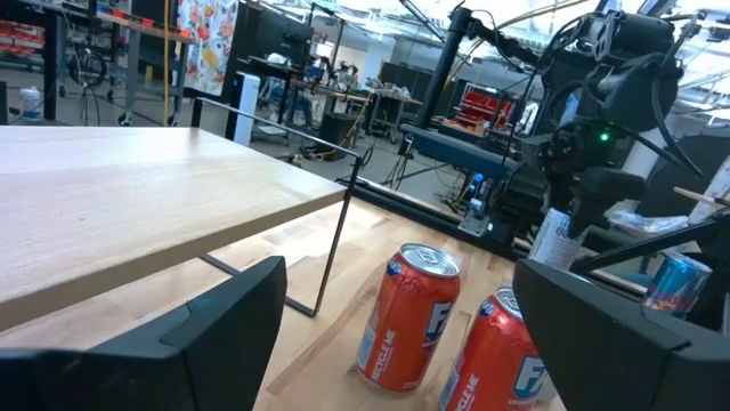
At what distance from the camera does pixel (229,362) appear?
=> 72 millimeters
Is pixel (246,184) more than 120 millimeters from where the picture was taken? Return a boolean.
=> true
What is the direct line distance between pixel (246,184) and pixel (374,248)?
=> 351 millimeters
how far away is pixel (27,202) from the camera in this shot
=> 178 millimeters
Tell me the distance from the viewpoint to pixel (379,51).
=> 4058 millimeters
